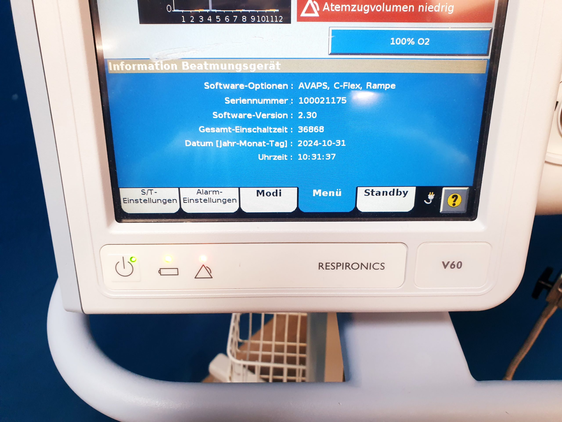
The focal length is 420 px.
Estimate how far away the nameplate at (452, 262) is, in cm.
30.7
